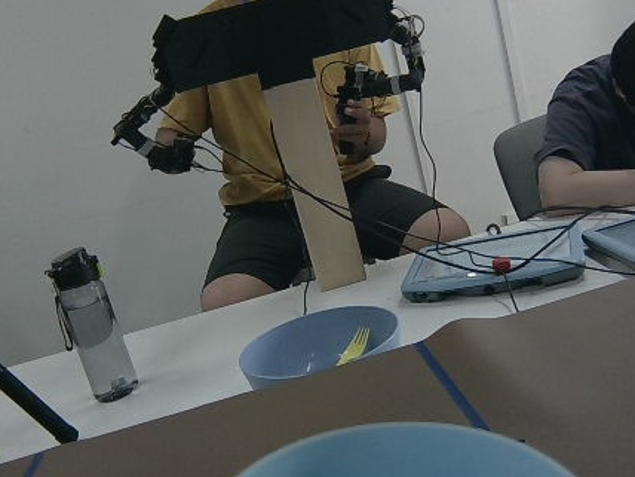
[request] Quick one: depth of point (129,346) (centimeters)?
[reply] 129.5 cm
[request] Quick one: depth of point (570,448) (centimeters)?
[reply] 47.9 cm
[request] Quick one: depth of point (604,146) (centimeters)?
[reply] 144.2 cm
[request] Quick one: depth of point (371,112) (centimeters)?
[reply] 158.1 cm
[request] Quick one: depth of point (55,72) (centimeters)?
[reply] 233.8 cm
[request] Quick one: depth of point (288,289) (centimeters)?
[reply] 139.2 cm
